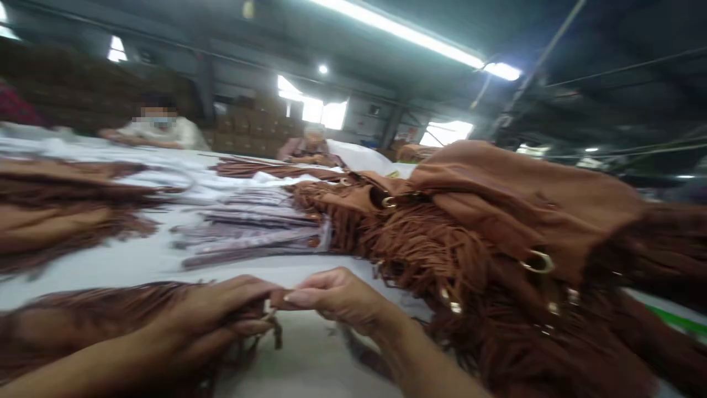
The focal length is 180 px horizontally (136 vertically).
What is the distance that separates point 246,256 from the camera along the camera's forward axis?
368 millimetres

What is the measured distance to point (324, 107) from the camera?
8.028m

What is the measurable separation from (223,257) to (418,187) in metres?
0.431

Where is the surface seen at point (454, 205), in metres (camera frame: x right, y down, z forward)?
(0.197, 0.014, 0.317)

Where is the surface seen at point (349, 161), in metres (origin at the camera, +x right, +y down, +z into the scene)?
(0.022, -0.274, 0.942)

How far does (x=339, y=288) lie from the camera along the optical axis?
197 millimetres

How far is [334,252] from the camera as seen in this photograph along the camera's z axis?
1.385 ft

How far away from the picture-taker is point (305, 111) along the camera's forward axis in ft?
25.270

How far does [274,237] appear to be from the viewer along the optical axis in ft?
1.289

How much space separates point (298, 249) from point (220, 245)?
15.7cm

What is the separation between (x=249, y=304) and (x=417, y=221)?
0.288m

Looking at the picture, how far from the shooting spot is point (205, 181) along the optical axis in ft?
2.283

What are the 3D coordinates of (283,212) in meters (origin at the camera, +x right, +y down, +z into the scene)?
(-0.159, 0.044, 0.449)

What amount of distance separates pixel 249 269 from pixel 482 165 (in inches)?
20.89

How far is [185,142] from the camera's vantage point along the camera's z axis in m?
1.301

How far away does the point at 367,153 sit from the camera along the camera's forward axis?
34.67 inches

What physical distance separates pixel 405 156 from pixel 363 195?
1.183 m

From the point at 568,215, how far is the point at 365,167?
776 millimetres
